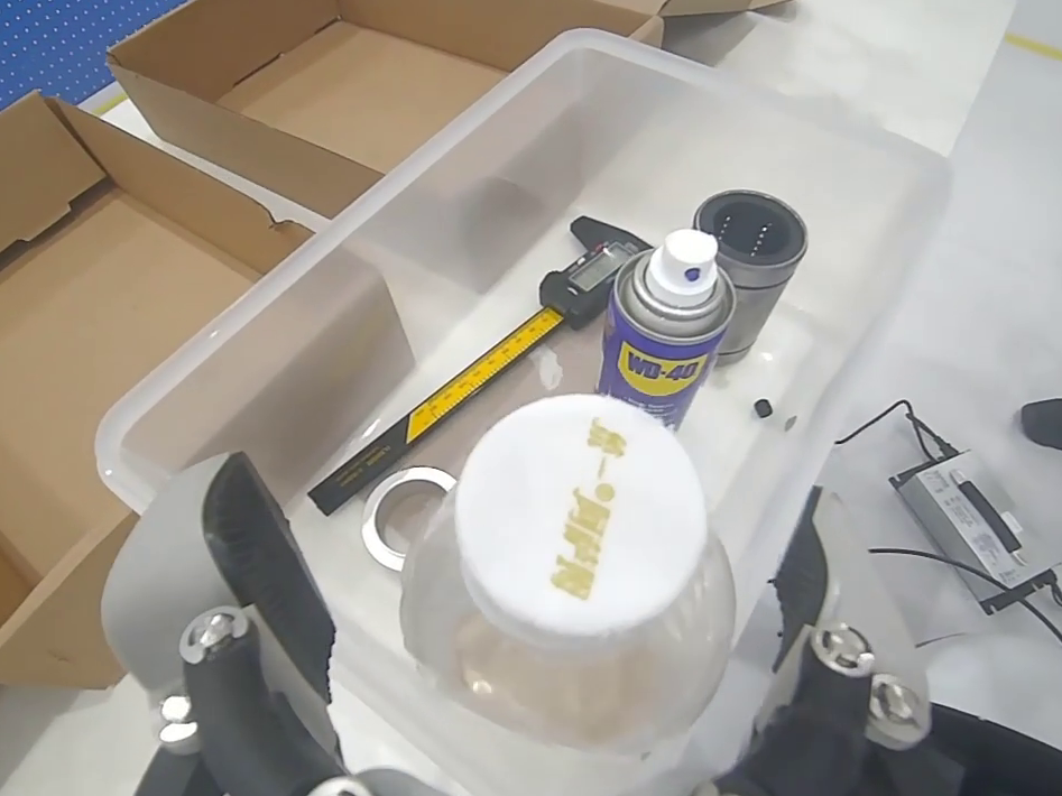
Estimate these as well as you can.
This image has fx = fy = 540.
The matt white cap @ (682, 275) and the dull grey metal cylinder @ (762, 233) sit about 101mm from each other.
